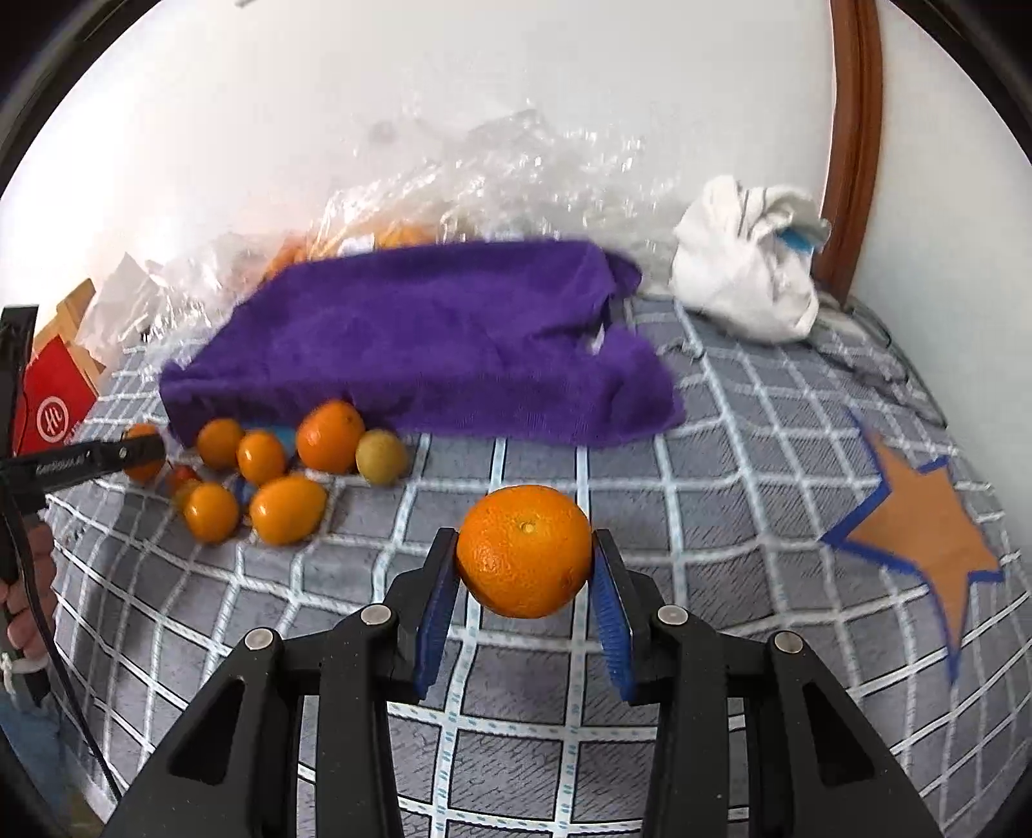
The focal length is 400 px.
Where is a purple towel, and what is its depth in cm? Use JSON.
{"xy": [438, 338], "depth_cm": 28.0}
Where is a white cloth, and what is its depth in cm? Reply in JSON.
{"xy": [736, 272], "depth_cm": 24.4}
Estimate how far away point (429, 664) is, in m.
0.069
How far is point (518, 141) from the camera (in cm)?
37.2
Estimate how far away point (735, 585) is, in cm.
14.2
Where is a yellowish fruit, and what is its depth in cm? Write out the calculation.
Location: (381, 457)
Edges: (381, 430), (381, 485)
Apparent size = 485 − 430 = 55 px
Actual size ≈ 2.8 cm
Depth = focal length × actual size / apparent size = 400 × 2.8 / 55 = 20.4 cm
